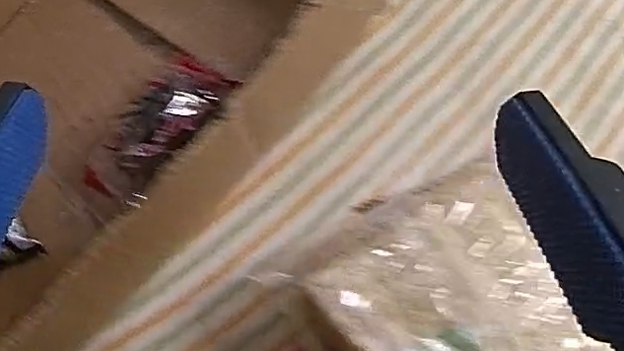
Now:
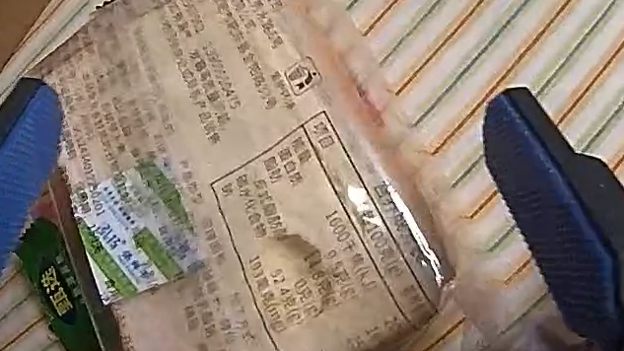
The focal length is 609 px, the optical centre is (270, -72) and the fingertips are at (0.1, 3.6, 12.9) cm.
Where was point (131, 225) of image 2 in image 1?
out of view
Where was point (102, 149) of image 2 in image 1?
[400, 326]
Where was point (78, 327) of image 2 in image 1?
out of view
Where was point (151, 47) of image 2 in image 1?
[439, 244]
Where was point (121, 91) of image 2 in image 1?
[411, 278]
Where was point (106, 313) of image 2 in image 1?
out of view
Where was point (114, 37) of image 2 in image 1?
[395, 235]
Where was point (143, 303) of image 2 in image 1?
out of view
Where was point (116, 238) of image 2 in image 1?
out of view
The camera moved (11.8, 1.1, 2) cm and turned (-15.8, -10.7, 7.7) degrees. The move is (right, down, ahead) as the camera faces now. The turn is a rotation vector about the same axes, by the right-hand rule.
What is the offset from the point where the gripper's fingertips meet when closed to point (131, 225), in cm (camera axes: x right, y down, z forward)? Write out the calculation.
In image 1: out of view, so can't triangulate
Depth ≈ 12.2 cm
Right of the camera ≈ -3.1 cm
Down from the camera ≈ 6.6 cm
Offset = (right, down, depth) - fingertips = (-3.1, 6.6, 12.2) - (0.1, 3.6, 12.9) = (-3.2, 3.0, -0.7) cm
Is that point where the fingertips would close? no
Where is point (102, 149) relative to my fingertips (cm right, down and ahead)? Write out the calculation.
In image 1: (400, 326)
Lens distortion: too large to triangulate
Depth ≈ 13.4 cm
Right of the camera ≈ -4.0 cm
Down from the camera ≈ 5.3 cm
Offset = (right, down, depth) - fingertips = (-4.0, 5.3, 13.4) - (0.1, 3.6, 12.9) = (-4.1, 1.7, 0.5) cm
Is that point where the fingertips would close? maybe
